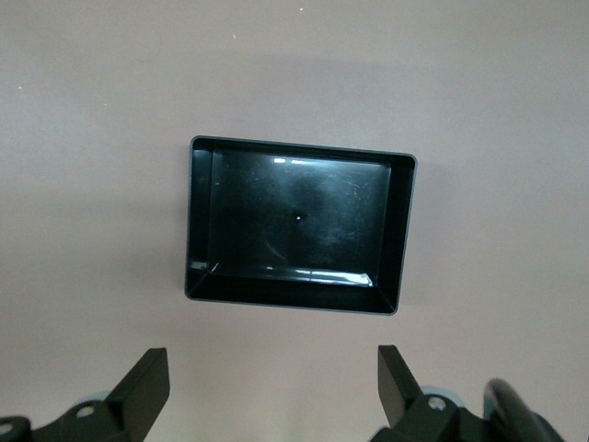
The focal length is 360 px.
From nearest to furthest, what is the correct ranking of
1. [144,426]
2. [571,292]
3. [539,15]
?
[144,426]
[539,15]
[571,292]

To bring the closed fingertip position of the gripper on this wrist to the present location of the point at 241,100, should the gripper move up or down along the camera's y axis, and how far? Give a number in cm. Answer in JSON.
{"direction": "up", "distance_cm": 26.1}

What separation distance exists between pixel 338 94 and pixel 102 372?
66.2cm

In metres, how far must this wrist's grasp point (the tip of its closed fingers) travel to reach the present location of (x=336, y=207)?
0.466

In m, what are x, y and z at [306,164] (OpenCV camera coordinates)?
(0.015, -0.098, 0.602)

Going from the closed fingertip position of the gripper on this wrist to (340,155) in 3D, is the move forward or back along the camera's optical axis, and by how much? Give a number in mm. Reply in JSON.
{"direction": "forward", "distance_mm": 407}

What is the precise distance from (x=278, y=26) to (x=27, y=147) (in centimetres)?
47.0

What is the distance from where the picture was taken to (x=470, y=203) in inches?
24.16

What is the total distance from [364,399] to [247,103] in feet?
1.898

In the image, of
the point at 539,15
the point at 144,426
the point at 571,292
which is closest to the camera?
the point at 144,426

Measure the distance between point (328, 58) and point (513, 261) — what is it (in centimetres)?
47.8

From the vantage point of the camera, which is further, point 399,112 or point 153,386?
point 399,112

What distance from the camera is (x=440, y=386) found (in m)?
0.667

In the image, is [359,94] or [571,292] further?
[571,292]

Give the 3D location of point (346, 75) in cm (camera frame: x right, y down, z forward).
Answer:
(8.1, -24.1, 58.1)

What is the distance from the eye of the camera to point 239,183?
1.994 feet

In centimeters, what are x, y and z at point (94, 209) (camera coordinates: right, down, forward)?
(-35.3, -2.3, 61.7)

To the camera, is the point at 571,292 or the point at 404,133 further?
the point at 571,292

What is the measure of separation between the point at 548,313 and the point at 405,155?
424 millimetres

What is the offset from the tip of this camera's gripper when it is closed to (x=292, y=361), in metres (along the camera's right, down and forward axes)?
(0.002, 0.199, 0.497)

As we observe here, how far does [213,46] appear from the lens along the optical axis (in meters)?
0.574

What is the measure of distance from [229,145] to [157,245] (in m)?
0.227

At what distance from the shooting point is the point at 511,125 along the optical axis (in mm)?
593

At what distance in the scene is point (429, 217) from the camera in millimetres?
618

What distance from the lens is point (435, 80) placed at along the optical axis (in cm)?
58.2

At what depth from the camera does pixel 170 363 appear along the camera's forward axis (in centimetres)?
66.0

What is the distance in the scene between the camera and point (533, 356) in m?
0.658
